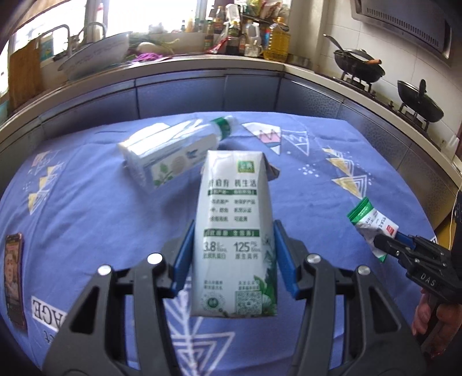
Width across the packet located at x=234, y=274, please.
[A] 1.8 inches [B] 3.5 inches
=> A
Now determine: the blue patterned cloth or the packet located at x=234, y=274, which is farther from the camera?
[A] the blue patterned cloth [B] the packet
=> A
How far would I have to move to get from the blue patterned cloth located at x=108, y=210 to the packet located at x=234, y=274 in a straight line?
[A] 5.4 inches [B] 8.0 inches
=> B
